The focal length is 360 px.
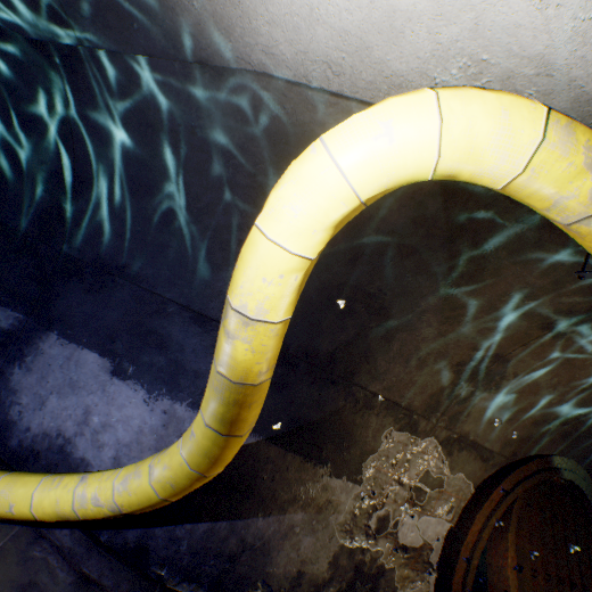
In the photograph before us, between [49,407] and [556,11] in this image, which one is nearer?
[556,11]

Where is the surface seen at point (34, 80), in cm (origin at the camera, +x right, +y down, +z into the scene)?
(-268, -219, 390)

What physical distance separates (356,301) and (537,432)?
10.6 ft

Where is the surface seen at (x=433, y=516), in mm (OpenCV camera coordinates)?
(1666, 2686, 4245)

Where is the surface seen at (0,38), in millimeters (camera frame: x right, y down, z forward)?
(-2818, -2440, 3661)

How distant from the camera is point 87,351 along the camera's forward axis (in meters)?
4.34

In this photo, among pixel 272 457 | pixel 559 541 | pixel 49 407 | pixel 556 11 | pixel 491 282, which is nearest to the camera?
pixel 556 11

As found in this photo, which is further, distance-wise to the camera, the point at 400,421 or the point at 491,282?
the point at 400,421

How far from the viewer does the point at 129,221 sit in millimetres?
4305

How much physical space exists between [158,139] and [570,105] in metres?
3.27

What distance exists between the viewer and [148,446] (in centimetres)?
373

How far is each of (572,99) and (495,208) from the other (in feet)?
3.30

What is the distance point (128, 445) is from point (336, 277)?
2840mm

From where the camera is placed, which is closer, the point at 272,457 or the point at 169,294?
the point at 272,457

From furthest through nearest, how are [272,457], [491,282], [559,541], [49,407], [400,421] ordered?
[559,541] → [49,407] → [400,421] → [272,457] → [491,282]

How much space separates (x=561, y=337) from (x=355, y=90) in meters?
3.12

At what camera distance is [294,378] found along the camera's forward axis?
3690 millimetres

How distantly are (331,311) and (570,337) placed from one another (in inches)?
94.0

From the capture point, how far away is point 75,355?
4.36m

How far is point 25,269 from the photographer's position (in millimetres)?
4744

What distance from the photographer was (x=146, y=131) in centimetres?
365

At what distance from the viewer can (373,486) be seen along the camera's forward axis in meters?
3.90

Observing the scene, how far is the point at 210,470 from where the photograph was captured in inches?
107
